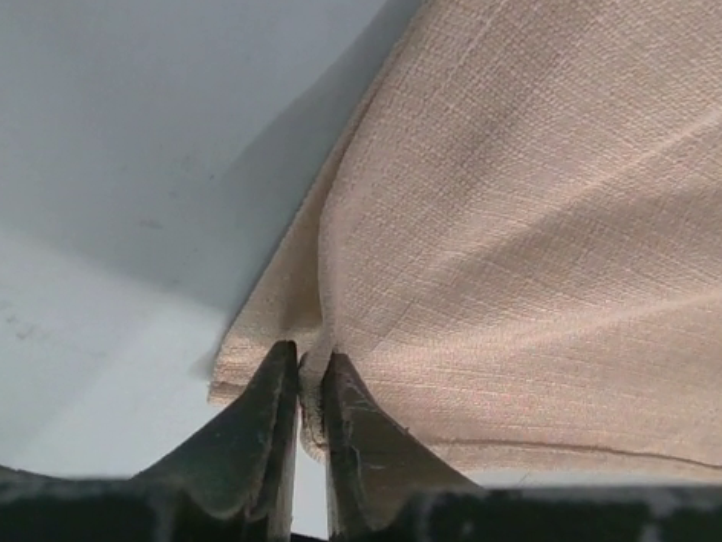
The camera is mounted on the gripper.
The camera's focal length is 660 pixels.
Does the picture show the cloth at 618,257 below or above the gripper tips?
The cloth at 618,257 appears above the gripper tips in the picture.

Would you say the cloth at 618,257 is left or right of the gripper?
From what I can see, right.

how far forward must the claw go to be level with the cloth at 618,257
Approximately 0.026 metres.

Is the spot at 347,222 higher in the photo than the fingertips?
Yes.

